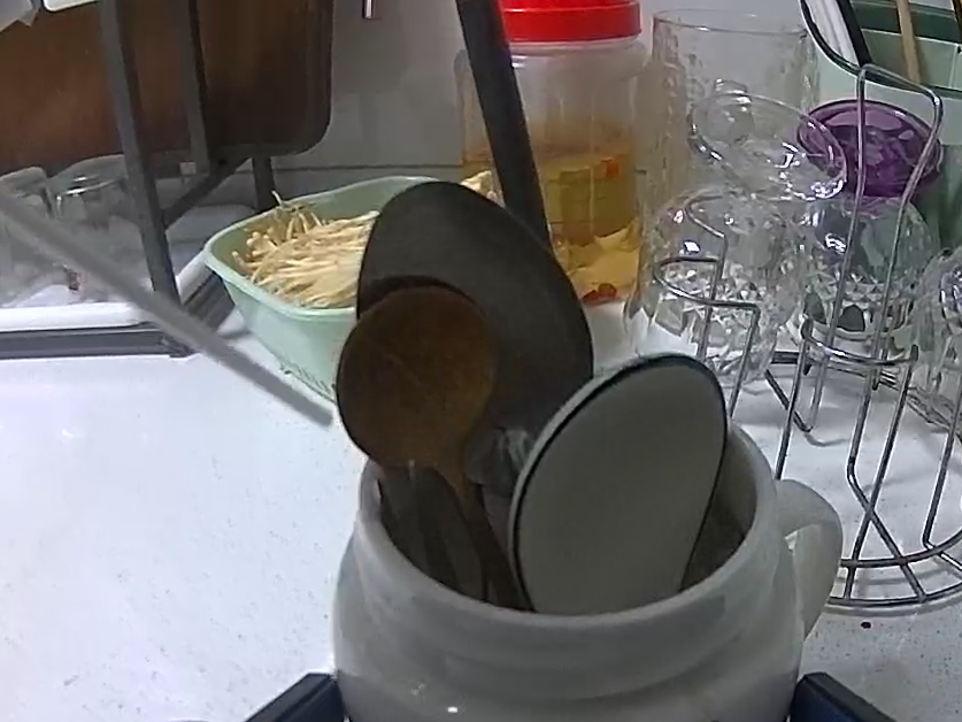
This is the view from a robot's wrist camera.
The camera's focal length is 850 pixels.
> Reading the image from its top edge downward, does the white mug come before the grey-faced spoon at pixel column 618, row 484?
no
> With a barrier placed midway between the brown spoon at pixel column 416, row 381 and the grey-faced spoon at pixel column 618, row 484, which side of it in the image, left or right, would the arm reach to grab the brown spoon at pixel column 416, row 381?
left
> After img = np.fliplr(img), which side of the grey-faced spoon at pixel column 618, row 484 is the brown spoon at pixel column 416, row 381 on, left or right?
right
